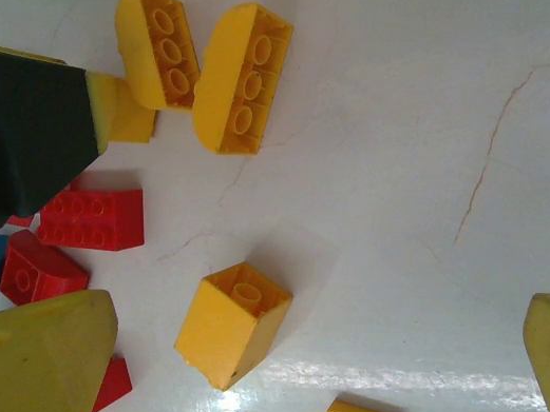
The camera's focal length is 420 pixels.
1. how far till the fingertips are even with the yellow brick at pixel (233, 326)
Approx. 2.1 in.
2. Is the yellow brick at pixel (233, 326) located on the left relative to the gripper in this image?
Yes.
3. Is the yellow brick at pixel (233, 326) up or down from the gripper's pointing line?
Down.
